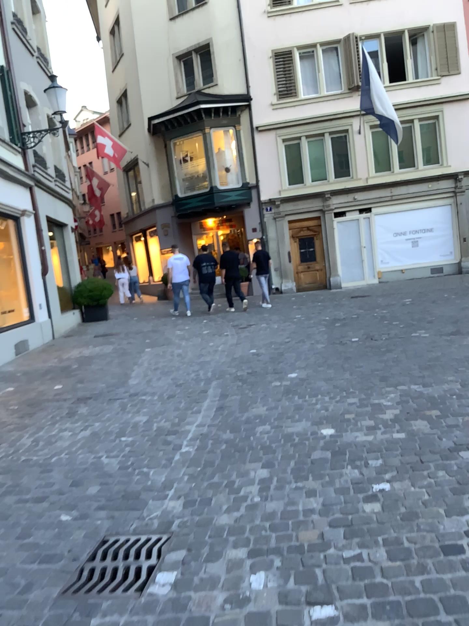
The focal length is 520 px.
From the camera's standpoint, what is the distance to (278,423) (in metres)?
3.91

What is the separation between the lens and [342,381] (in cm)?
481

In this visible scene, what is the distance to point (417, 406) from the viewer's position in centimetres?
383

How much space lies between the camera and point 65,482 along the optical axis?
3.30 meters

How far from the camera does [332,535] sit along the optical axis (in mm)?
2297

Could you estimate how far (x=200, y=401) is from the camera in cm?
484

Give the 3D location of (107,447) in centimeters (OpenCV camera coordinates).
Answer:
(-92, 104, 382)

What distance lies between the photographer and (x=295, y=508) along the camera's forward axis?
8.46ft

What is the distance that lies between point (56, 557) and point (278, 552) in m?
1.06

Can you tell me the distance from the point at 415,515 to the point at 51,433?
3.02 m

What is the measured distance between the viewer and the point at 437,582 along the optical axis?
1890 millimetres

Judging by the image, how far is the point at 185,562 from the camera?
228cm

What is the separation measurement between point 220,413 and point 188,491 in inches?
56.7

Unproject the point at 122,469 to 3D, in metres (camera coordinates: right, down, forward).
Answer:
(-0.72, 1.06, 3.40)

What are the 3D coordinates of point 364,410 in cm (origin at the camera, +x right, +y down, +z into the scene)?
(97, 78, 389)

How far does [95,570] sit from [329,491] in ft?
3.92
